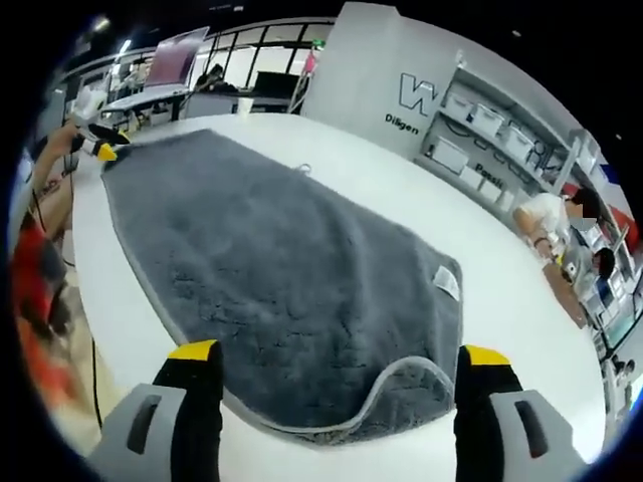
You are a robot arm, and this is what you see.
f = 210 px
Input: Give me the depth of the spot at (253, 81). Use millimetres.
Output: 3107mm.
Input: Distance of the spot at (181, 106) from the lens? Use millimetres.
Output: 548mm.
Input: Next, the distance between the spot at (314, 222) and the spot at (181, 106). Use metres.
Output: 0.850m.
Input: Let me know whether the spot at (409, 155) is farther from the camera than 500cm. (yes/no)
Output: No.
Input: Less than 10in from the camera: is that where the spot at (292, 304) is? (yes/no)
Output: Yes.
